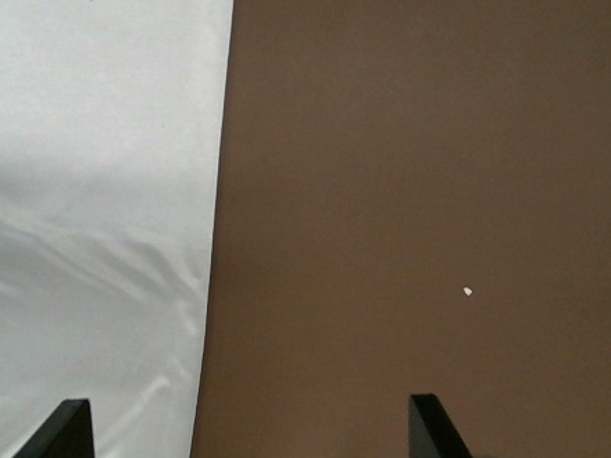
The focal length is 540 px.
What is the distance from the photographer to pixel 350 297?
2.079 ft

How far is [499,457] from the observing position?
2.258 ft

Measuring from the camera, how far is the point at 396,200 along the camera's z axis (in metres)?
0.616

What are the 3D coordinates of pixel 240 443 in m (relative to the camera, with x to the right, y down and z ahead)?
(-0.079, 0.260, 0.658)

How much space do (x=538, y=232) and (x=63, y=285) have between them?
55.2 cm

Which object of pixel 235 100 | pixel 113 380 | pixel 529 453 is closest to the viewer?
pixel 235 100

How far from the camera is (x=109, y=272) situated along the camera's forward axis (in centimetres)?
60.5

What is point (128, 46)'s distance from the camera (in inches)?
22.12

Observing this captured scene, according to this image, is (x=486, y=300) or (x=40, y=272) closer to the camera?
(x=40, y=272)

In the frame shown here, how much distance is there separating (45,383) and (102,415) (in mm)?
76

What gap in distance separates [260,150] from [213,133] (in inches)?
2.16

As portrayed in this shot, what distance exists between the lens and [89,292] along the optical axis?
60.8 centimetres

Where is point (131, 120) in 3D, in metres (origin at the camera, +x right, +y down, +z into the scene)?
(-0.191, -0.119, 0.577)

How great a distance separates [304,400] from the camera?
25.74 inches

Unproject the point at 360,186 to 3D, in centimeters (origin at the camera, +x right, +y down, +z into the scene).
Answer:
(6.1, -4.8, 61.0)

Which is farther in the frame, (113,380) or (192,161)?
(113,380)

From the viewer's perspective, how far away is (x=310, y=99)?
1.928ft

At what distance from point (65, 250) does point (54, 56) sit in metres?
0.213

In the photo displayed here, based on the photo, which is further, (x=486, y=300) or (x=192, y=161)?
(x=486, y=300)

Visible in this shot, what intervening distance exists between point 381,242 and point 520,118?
0.689 feet

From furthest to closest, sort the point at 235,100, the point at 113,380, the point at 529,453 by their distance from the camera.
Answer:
the point at 529,453 → the point at 113,380 → the point at 235,100

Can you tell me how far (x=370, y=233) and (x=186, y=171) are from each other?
0.719 feet

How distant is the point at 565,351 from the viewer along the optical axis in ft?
2.192
